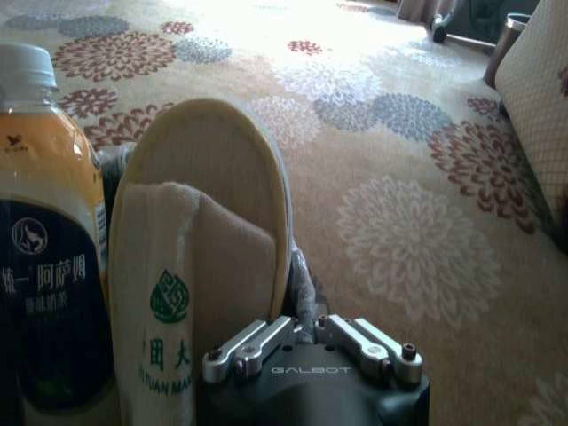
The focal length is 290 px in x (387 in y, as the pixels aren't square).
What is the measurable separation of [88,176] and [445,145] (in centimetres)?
125.3

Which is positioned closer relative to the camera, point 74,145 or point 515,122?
point 74,145

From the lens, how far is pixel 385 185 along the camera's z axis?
963 millimetres

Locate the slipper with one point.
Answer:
(213, 203)

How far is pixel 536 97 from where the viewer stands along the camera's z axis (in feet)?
3.437

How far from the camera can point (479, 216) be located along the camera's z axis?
0.900 m

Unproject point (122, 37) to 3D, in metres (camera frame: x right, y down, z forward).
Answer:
(-0.920, -0.754, 1.600)

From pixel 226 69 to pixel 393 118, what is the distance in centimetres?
81.8

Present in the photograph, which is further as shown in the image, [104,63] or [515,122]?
[104,63]

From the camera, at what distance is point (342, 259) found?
74.9 centimetres

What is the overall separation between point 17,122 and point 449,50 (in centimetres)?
233.5

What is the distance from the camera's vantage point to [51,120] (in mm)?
171

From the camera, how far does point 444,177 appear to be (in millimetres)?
1021

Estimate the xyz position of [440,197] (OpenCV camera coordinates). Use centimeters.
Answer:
(50.2, -5.1, 94.7)

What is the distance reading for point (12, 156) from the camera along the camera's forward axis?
0.155 metres

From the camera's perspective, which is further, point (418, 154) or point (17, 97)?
point (418, 154)

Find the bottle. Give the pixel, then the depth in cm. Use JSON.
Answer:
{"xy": [44, 222], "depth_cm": 16.3}

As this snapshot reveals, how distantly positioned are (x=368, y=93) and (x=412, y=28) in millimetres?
1172

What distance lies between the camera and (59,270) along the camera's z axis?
169 mm
